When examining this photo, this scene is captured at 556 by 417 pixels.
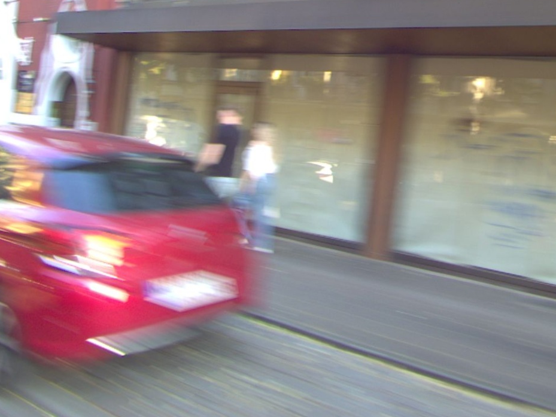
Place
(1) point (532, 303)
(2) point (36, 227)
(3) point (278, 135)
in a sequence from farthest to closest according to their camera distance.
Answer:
(3) point (278, 135) > (1) point (532, 303) > (2) point (36, 227)

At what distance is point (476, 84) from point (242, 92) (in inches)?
160

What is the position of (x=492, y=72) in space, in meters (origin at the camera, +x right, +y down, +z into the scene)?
(2.67, -1.64, 6.99)

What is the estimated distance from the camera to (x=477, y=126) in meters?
7.20

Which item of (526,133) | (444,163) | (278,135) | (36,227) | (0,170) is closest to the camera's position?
(36,227)

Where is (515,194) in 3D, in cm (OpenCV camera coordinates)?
(288, -15, 684)

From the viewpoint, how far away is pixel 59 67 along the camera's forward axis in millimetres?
13089

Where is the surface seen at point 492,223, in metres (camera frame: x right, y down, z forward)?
(2.65, 0.19, 7.01)

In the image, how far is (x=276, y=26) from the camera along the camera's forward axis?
752 centimetres

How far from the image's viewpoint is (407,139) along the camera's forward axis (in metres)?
7.74

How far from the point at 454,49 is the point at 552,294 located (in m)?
3.08

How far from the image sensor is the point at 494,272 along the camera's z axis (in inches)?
275

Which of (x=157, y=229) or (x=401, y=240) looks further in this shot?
(x=401, y=240)

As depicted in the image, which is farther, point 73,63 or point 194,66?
point 73,63

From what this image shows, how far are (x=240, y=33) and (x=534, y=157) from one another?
422 centimetres

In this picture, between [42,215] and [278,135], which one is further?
[278,135]

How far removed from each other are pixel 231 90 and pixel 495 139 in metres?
4.65

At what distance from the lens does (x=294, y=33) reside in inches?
295

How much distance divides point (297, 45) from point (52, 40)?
6.97 m

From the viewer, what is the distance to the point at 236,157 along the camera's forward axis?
7.54 m

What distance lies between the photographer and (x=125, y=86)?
465 inches

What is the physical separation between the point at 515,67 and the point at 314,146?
10.5ft

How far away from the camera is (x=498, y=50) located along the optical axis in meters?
6.69
